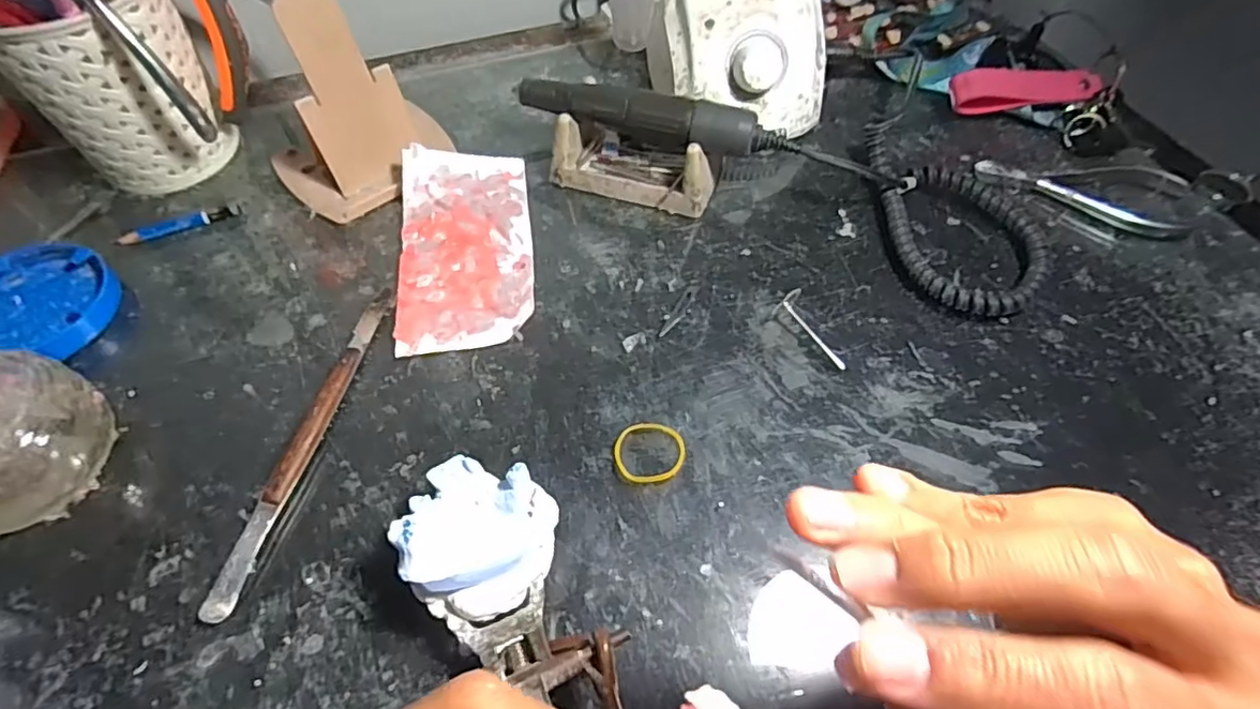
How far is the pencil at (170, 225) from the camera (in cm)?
38.1
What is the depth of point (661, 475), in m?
0.30
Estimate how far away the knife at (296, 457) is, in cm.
30.2
